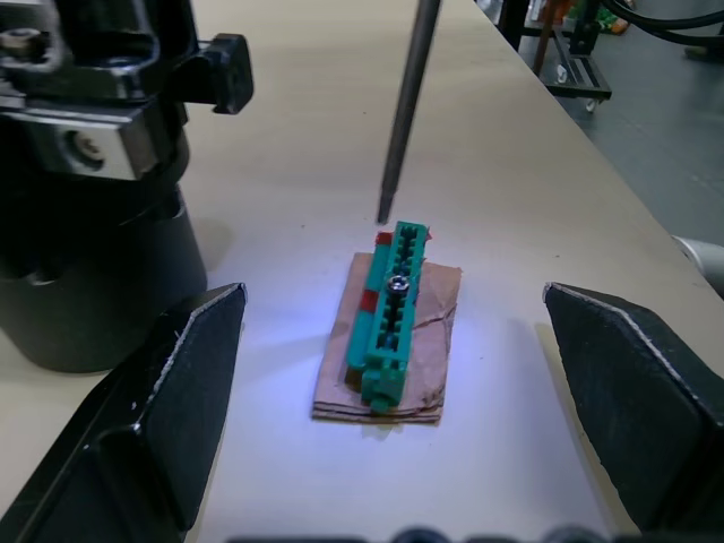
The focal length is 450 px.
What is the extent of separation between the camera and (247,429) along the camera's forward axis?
9.3 centimetres

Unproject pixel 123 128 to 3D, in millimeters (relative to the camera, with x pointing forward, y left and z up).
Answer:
(61, 33, 20)

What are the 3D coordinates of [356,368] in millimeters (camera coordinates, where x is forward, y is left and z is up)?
(93, 1, -21)

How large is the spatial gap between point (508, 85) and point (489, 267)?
14.6cm

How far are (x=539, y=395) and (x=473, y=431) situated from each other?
18 millimetres

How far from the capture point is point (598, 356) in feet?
0.27

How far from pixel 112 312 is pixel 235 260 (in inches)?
1.68

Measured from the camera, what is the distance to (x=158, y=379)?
6.3 centimetres

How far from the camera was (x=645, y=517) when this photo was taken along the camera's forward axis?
0.217 ft

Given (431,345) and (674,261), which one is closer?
(431,345)

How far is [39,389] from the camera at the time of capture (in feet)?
0.33

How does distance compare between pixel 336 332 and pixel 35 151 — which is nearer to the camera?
pixel 35 151

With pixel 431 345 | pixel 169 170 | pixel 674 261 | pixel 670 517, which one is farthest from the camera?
pixel 674 261

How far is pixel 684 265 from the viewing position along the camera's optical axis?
0.13m

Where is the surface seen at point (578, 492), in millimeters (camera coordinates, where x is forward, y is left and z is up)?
(83, -41, -42)

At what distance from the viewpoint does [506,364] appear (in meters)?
0.10

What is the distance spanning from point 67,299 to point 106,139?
4.0 cm

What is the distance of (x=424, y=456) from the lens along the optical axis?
0.293 feet

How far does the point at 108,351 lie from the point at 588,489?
0.340 feet

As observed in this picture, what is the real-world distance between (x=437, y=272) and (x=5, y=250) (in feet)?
0.31

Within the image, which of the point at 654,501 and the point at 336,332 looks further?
the point at 336,332

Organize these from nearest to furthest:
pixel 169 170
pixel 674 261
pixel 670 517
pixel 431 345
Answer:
pixel 670 517 → pixel 169 170 → pixel 431 345 → pixel 674 261

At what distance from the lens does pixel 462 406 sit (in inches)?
3.83
